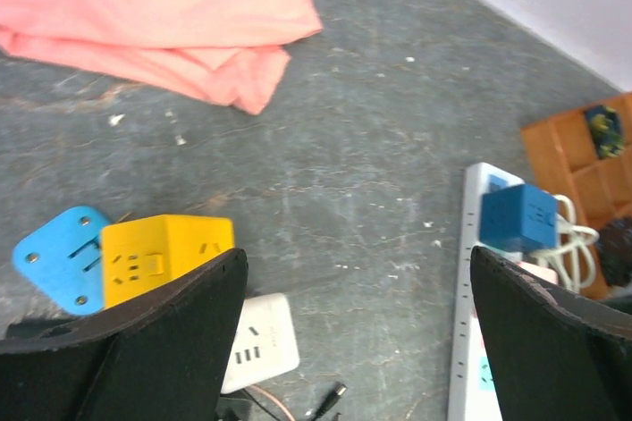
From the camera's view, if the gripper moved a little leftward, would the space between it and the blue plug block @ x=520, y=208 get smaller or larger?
larger

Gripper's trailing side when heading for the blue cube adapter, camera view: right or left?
right

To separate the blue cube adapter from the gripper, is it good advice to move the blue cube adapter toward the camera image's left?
yes

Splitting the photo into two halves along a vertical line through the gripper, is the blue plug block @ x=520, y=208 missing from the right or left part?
left

